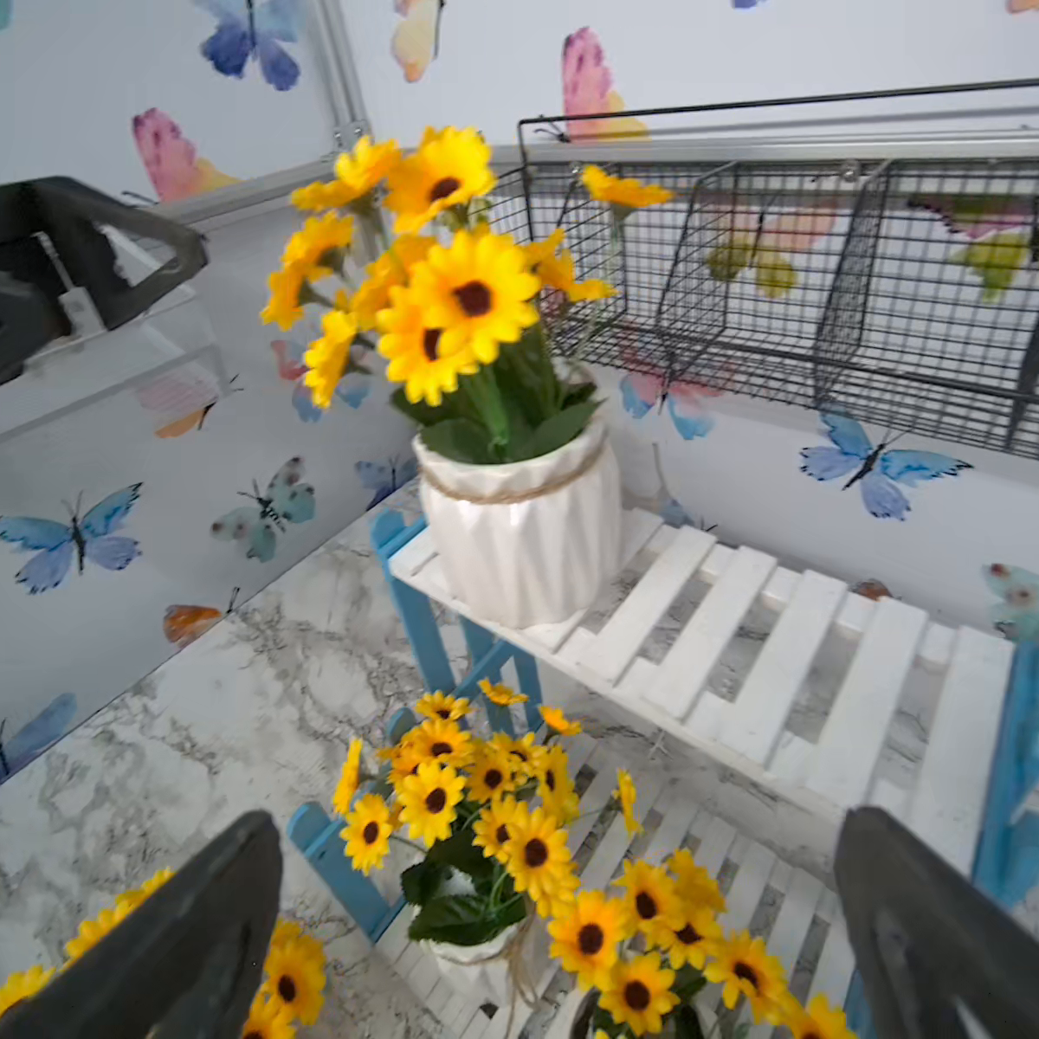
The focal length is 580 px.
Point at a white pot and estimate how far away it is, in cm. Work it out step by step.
Location: (532, 553)
Endpoints: (434, 536), (621, 515)
Span in the image = sqrt((621 - 434)^2 + (536 - 515)^2) = 188 px
True span: about 8.2 cm
Depth = focal length * true span / span in the image = 580 * 8.2 / 188 = 25.3 cm
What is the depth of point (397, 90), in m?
0.66
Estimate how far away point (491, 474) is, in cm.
22.1
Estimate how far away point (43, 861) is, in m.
0.50
